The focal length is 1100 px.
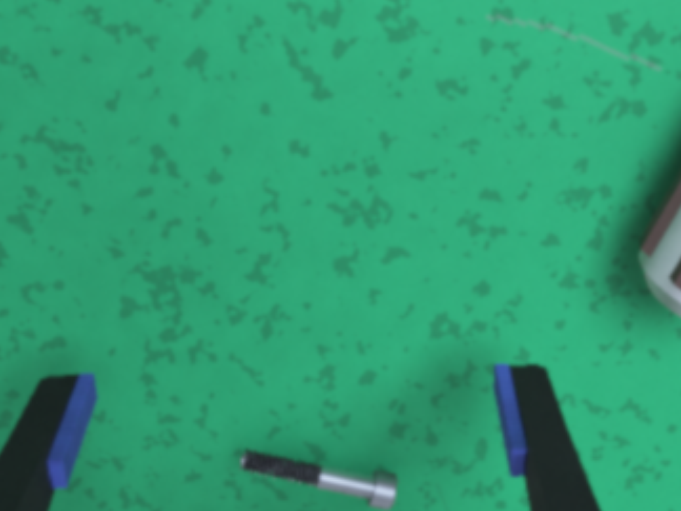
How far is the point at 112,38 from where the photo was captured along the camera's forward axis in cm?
15.6

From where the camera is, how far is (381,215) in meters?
0.17

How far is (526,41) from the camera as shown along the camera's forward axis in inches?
6.10

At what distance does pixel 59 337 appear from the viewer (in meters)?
0.18

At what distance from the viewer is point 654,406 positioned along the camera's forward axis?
0.610ft

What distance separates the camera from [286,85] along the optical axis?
15.9cm

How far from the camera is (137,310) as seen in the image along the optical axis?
17.9 centimetres

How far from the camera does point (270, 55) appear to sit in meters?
0.16

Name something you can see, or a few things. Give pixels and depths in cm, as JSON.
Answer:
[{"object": "bolt", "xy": [326, 478], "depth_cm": 18.9}]
